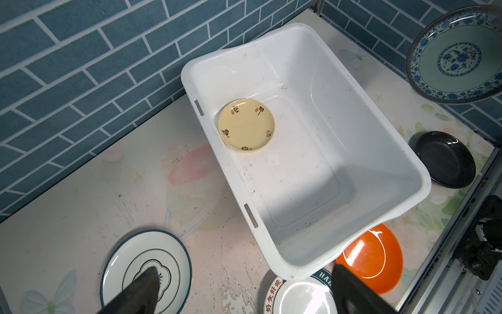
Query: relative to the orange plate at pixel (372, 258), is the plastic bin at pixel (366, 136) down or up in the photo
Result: up
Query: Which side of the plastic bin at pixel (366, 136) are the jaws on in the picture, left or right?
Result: left
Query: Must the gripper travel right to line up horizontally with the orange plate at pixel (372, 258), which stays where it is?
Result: yep
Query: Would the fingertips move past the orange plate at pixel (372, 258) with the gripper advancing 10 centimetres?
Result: nope
